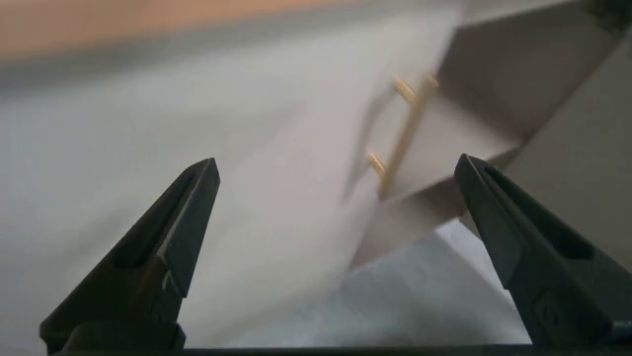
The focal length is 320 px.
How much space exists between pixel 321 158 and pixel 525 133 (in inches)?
19.50

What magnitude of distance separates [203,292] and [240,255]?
0.287 feet

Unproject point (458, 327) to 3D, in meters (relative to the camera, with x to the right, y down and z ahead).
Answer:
(0.375, 0.381, 0.841)

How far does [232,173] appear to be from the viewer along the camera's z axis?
295 mm

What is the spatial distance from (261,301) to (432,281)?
0.51 meters

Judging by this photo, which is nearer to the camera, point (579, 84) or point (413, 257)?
point (579, 84)

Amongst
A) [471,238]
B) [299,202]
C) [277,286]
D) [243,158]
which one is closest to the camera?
[243,158]

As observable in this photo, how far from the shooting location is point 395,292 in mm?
860

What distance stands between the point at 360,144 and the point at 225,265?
241 millimetres

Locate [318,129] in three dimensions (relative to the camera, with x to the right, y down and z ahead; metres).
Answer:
(0.002, -0.051, 0.308)

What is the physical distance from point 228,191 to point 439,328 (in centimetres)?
75.7

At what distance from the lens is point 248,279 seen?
50.7 cm

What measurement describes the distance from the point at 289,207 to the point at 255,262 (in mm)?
127

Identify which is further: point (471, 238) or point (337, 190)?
point (471, 238)

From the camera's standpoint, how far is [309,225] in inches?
18.11

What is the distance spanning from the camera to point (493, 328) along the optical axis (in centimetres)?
85.4

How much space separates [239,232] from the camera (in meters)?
0.38

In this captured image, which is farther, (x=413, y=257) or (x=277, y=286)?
(x=413, y=257)

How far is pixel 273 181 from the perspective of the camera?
33.8cm

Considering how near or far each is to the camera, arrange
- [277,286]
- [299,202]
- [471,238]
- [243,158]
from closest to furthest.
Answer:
[243,158], [299,202], [277,286], [471,238]

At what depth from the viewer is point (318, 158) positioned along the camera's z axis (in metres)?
0.34

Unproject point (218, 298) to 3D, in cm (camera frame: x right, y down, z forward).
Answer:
(-15.4, 18.2, 50.7)

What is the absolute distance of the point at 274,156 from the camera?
30.9cm
